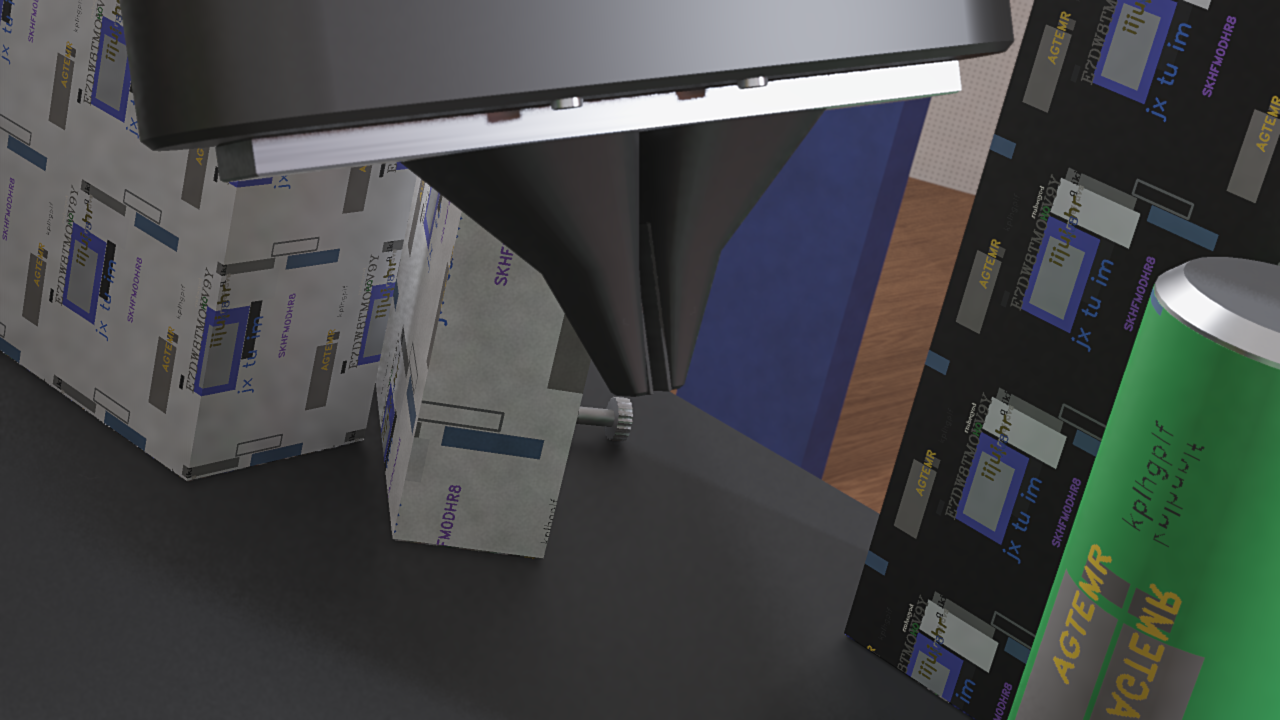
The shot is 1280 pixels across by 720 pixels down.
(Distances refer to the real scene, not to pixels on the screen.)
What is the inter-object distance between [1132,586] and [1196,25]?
0.12 m

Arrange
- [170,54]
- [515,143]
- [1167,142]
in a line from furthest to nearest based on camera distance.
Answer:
[1167,142], [515,143], [170,54]

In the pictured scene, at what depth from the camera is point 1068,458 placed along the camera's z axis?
1.615ft

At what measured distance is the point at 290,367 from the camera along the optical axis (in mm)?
548

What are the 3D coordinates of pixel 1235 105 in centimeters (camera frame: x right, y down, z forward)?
(12.1, -5.2, 45.5)

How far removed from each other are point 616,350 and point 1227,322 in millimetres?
113

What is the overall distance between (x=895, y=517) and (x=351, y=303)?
0.14 metres

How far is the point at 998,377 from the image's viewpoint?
0.50 metres

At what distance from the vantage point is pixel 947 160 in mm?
3379

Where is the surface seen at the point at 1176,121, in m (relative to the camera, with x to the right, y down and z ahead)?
(0.111, -0.049, 0.464)

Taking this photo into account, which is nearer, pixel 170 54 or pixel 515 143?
pixel 170 54

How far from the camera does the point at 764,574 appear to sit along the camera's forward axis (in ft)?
1.85

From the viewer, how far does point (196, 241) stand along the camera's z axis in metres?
0.52

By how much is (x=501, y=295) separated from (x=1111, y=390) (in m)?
0.14

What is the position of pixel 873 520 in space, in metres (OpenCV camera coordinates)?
(0.064, 0.044, 0.609)

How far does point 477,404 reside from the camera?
1.718 ft

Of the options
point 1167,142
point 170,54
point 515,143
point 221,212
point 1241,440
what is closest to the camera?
point 170,54

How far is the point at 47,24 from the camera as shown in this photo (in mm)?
547

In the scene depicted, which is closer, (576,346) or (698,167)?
(698,167)

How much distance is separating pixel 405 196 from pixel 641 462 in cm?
10.6

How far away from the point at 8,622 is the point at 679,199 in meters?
0.19

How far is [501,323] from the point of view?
0.52 meters
